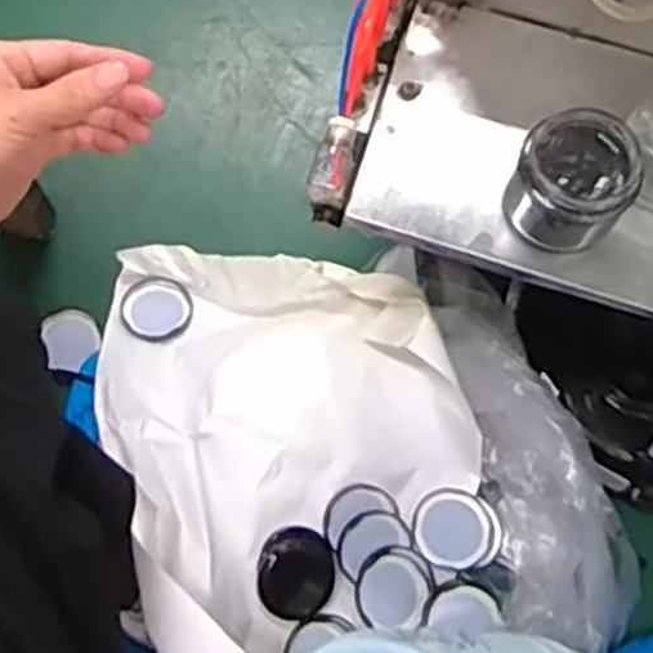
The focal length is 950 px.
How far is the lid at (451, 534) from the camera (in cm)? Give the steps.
Opposite edges: (412, 529), (500, 529)
Real span ≈ 7.4 cm
Span in the image = 500 - 412 = 88 px
Depth = focal length * real span / span in the image = 950 * 7.4 / 88 = 79.9 cm
